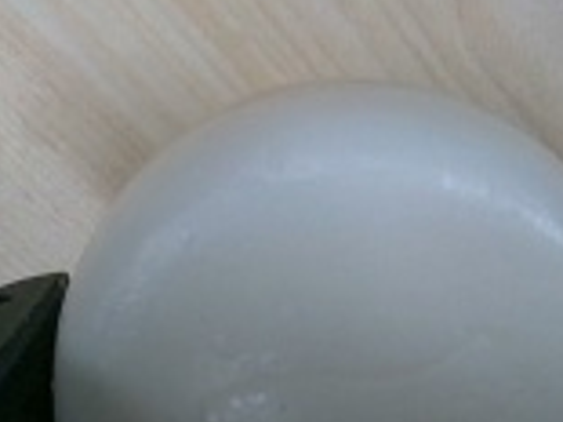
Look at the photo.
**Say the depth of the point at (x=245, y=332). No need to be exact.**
I'd estimate 3 inches.

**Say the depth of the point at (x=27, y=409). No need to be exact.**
I'd estimate 3 inches.

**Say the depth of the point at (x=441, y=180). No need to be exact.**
I'd estimate 3 inches.

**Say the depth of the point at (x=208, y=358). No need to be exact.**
I'd estimate 3 inches.

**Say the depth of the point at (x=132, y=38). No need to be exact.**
I'd estimate 5 inches.

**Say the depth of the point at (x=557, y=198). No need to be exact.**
I'd estimate 3 inches.

